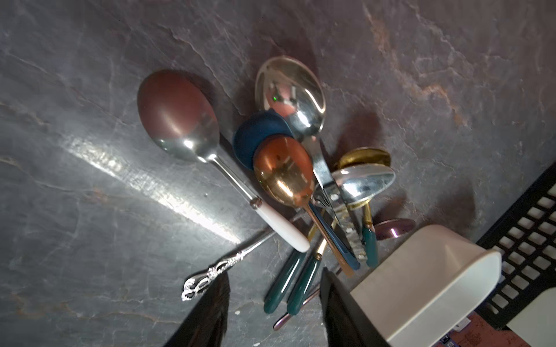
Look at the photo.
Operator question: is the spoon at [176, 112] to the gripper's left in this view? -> Yep.
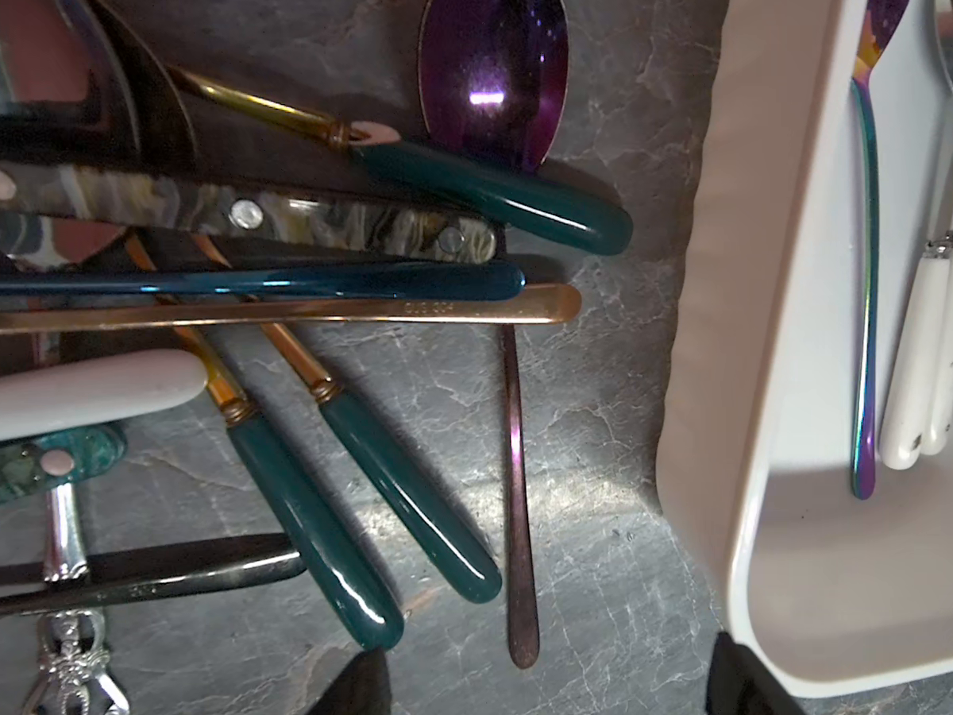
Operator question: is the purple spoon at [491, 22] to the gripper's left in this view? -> Yep.
